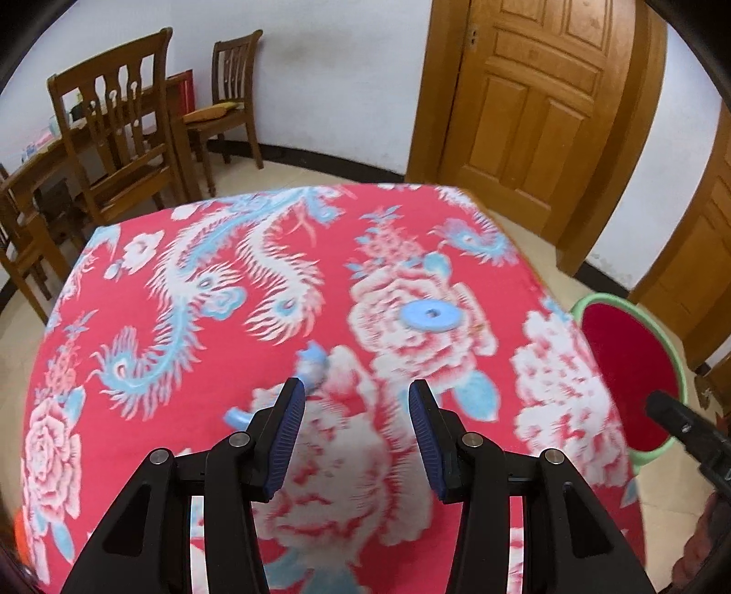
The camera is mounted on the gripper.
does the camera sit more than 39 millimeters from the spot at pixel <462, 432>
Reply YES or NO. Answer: YES
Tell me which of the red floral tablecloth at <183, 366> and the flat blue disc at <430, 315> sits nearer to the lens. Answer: The nearer one is the red floral tablecloth.
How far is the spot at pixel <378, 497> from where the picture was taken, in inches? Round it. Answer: Maybe 5 inches.
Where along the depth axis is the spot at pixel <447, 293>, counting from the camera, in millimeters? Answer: Maybe 230 millimeters.
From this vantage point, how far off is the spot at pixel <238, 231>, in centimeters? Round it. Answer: Maybe 27 centimeters.
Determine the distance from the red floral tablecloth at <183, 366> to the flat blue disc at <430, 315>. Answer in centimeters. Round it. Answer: The distance is about 19 centimeters.
